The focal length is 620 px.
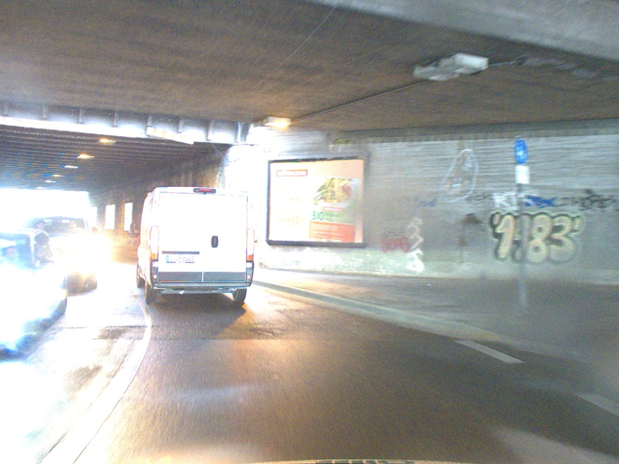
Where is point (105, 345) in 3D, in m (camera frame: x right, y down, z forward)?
(-2.69, 1.42, 8.36)

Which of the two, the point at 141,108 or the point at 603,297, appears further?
the point at 141,108

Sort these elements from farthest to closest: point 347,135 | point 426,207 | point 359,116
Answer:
point 347,135 → point 426,207 → point 359,116

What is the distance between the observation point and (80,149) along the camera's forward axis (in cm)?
2686

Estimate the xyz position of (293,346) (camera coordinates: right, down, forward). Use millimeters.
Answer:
(-222, 1474, 8482)

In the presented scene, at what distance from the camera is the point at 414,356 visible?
7783 millimetres

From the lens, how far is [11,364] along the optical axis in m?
7.34

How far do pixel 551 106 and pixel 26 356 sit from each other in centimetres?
1238

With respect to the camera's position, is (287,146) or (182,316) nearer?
(182,316)

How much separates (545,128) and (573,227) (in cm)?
271

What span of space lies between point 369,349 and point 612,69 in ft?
23.0

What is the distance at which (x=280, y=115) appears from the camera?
17314mm

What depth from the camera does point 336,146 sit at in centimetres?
2038

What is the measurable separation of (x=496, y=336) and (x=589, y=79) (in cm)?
581

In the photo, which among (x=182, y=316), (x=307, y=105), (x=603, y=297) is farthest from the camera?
(x=307, y=105)

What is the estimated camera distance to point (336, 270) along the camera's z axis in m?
20.4

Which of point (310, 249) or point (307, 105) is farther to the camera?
point (310, 249)

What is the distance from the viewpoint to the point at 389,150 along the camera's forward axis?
63.8ft

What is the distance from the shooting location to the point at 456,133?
1836cm

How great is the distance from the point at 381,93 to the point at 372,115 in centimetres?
279

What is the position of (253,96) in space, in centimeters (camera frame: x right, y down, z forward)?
(-130, -301, 1466)

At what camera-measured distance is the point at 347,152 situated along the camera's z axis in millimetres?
20164

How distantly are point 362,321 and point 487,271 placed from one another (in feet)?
27.3
